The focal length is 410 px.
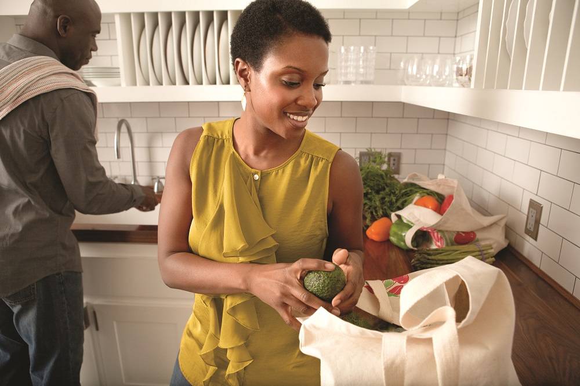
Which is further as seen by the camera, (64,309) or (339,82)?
(339,82)

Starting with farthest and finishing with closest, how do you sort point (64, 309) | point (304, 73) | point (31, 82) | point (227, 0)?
point (227, 0)
point (64, 309)
point (31, 82)
point (304, 73)

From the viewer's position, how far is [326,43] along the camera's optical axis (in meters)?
0.88

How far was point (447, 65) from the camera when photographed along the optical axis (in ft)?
5.49

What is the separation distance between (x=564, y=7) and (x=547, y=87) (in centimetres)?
16

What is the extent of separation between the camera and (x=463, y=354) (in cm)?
56

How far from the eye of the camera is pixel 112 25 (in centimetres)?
228

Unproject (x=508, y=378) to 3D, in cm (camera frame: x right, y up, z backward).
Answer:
(32, -27, -59)

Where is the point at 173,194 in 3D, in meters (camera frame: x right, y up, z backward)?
(-0.27, 0.00, -0.95)

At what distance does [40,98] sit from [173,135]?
120 centimetres

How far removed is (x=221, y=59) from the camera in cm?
198

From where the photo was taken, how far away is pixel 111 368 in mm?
1899

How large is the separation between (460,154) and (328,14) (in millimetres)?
1014

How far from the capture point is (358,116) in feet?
7.66

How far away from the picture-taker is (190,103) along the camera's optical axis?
236cm

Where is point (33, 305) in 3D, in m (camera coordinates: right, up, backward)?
(-0.87, -0.38, -1.38)

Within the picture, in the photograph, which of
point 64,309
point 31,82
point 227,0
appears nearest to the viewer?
point 31,82

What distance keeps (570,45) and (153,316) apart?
1.74 meters

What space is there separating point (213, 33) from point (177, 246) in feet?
4.49

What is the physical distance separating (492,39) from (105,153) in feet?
7.12

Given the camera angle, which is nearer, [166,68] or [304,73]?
[304,73]

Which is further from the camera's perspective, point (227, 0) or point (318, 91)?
point (227, 0)

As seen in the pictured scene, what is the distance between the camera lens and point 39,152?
4.20 feet
